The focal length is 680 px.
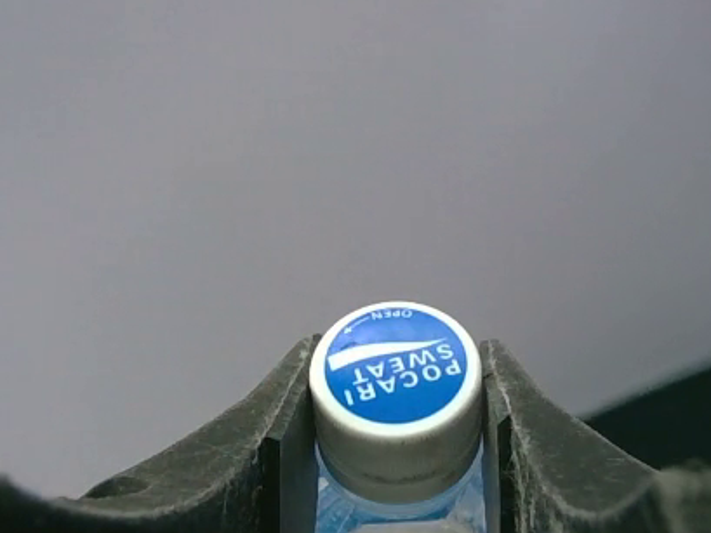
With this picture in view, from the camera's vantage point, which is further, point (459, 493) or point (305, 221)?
point (305, 221)

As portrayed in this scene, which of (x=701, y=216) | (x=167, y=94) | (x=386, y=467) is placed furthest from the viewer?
(x=701, y=216)

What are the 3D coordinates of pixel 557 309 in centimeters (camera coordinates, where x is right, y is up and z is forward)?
(18.8, -4.1, 61.8)

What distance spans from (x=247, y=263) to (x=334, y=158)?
0.115 metres

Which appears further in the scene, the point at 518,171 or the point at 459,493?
the point at 518,171

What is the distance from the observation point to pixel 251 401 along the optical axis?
0.111 meters

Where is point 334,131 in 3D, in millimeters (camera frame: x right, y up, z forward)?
(-16, 111, 564)

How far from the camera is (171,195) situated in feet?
1.882

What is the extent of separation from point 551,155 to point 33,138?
42.0cm

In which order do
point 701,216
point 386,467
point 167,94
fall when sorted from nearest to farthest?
point 386,467 < point 167,94 < point 701,216

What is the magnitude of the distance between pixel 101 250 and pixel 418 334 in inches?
20.06

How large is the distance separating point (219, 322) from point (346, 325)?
0.491m

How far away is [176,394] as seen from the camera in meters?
0.619

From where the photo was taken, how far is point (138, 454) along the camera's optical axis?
2.059ft

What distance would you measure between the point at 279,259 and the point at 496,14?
27.1 cm

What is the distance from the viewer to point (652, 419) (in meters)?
0.624

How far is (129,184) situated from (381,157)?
204 mm

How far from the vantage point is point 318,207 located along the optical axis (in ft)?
1.906

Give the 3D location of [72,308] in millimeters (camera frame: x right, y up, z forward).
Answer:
(-235, -35, 598)

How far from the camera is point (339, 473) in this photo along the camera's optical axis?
0.394 ft

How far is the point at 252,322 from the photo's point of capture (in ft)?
1.983

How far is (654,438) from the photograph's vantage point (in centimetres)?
62.8

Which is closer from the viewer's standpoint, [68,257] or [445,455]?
[445,455]
